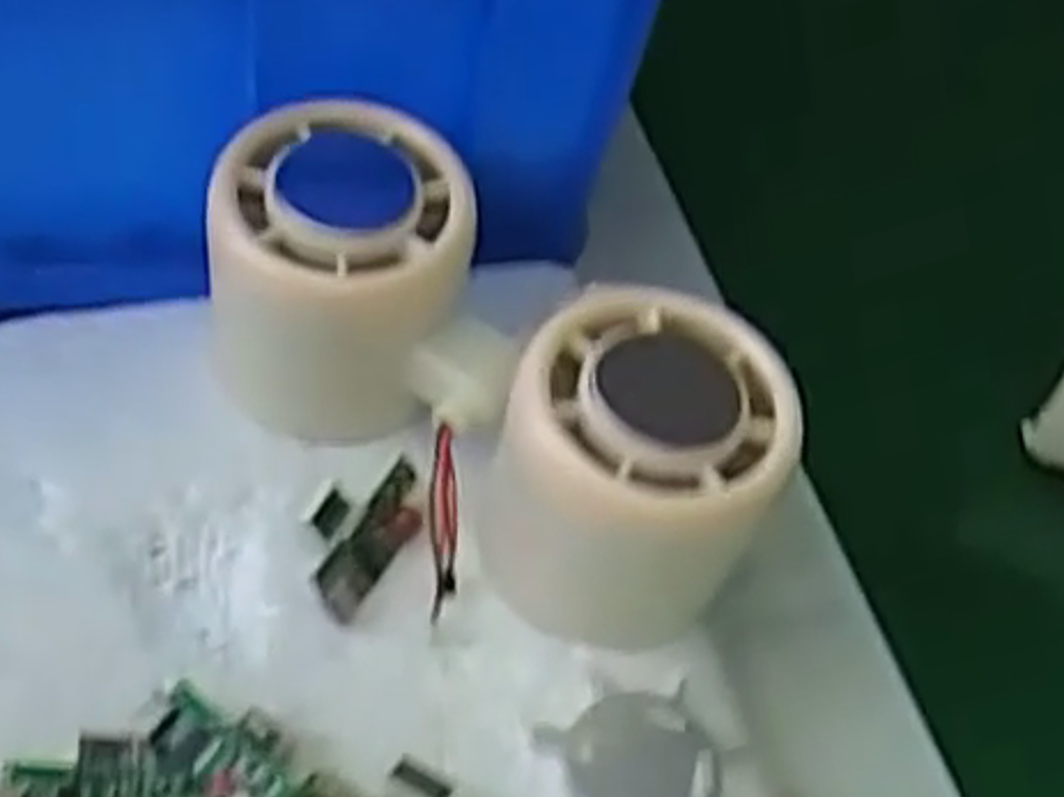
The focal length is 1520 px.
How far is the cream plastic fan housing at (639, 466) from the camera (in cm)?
31.0
